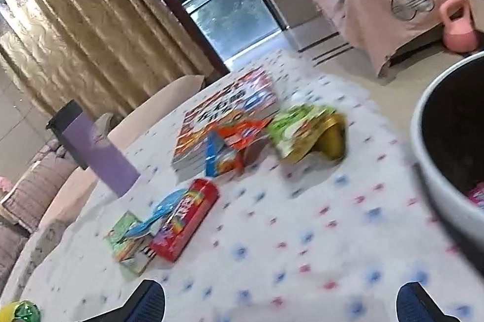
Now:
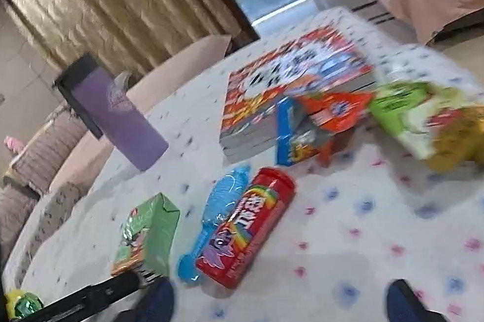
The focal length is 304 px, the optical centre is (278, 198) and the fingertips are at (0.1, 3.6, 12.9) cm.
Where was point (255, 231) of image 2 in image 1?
[188, 220]
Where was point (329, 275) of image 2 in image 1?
[231, 243]
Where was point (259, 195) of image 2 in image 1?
[191, 196]
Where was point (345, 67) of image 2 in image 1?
[261, 101]
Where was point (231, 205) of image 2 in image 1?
[174, 206]
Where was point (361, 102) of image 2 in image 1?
[263, 125]
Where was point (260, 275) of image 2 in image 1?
[191, 250]
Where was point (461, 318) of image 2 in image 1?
[309, 258]
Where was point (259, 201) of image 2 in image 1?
[191, 200]
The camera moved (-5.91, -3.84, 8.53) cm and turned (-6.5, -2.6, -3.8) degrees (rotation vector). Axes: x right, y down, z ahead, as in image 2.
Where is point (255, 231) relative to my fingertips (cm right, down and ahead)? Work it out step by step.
Match in image 1: (188, 220)
Lens distortion: too large to triangulate
Depth by eye: about 20.1 cm
Right of the camera = (x - centre x) * depth / focal length = (255 - 278) * 20.1 / 304 = -1.5 cm
Down from the camera = (y - centre y) * depth / focal length = (231 - 198) * 20.1 / 304 = 2.2 cm
From the fingertips = (right, down, depth) - fingertips = (-1.5, 2.2, 20.1) - (0.1, 3.6, 12.9) = (-1.6, -1.4, 7.2) cm
Between the fingers? no
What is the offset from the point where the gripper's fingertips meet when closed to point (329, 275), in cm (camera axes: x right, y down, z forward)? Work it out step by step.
Match in image 1: (231, 243)
Lens distortion: small
With the camera's turn undone = (231, 243) rotated by (6.5, 2.6, 3.8) degrees = (244, 205)
Disparity in x = 244 - 329 = -85 px
Pixels from centre = 244 - 278 = -34 px
Depth = (focal length * move right - pixels from centre * move ahead) / disparity = (304 * (-5.91) - (-34) * 8.53) / (-85) = (-1796.64 - (-290.02)) / (-85) = -1506.62 / (-85) = 17.7 cm
Right of the camera: about 3.1 cm
Down from the camera: about 4.7 cm
From the fingertips = (right, down, depth) - fingertips = (3.1, 4.7, 17.7) - (0.1, 3.6, 12.9) = (3.0, 1.1, 4.8) cm
Between the fingers? no
